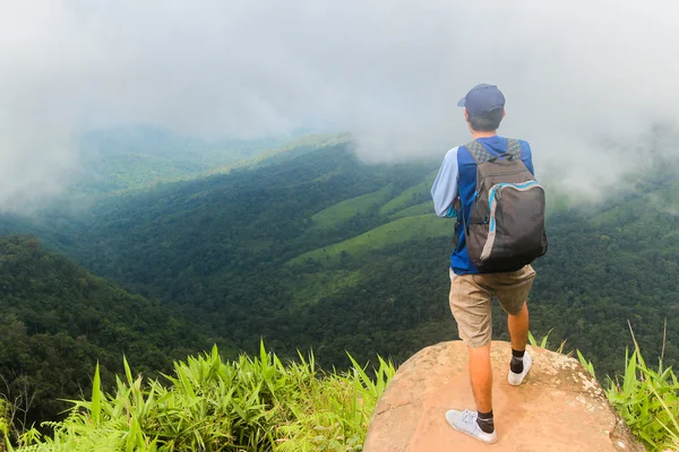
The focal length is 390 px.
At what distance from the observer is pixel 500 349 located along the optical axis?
4551mm

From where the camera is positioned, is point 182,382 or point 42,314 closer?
point 182,382

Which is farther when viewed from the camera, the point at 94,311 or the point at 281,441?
the point at 94,311

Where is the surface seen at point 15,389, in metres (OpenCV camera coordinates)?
(-24.07, 12.14, 29.33)

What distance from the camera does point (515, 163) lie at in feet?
9.55

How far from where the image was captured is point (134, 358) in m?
49.5

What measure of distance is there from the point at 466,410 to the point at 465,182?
194 centimetres

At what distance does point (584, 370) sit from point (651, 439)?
0.74m

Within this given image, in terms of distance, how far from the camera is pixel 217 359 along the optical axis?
4781 mm

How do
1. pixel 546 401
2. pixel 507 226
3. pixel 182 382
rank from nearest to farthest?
pixel 507 226 < pixel 546 401 < pixel 182 382

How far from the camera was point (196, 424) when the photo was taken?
12.7 feet

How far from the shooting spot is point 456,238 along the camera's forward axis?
326 centimetres

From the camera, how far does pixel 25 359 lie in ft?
118

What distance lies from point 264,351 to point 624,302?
93.3 meters

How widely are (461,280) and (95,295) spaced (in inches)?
3255

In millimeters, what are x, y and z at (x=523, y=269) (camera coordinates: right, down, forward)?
(1474, 349, 3166)

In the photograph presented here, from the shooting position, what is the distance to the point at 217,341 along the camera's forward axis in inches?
2803

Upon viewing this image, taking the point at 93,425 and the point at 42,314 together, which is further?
the point at 42,314

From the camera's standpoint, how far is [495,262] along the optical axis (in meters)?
2.82

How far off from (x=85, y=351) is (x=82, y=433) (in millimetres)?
47767

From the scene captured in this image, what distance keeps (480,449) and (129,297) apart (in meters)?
82.7

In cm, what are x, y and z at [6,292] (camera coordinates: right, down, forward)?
(-5495, 1092, 6512)

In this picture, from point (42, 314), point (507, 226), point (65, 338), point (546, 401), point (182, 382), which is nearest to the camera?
point (507, 226)
